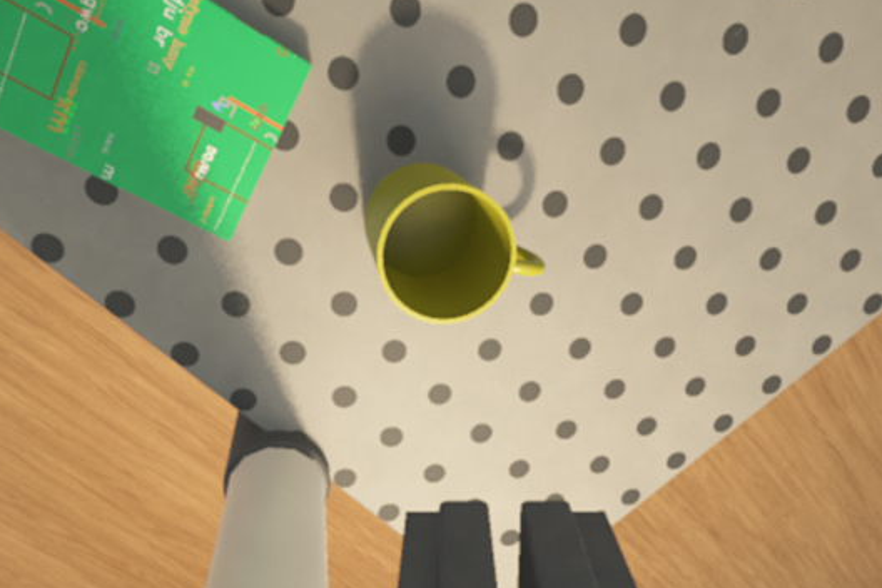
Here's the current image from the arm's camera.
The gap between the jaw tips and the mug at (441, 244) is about forty centimetres.
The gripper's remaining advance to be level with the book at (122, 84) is thirty-three centimetres.
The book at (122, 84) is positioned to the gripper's left.
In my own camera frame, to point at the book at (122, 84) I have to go up.
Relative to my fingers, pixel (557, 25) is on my right.
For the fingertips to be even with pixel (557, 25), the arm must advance forty centimetres.
